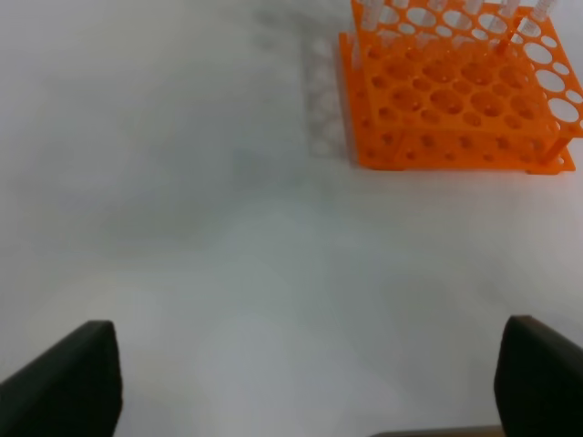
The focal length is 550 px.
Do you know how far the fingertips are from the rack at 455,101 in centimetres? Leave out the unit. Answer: 40.3
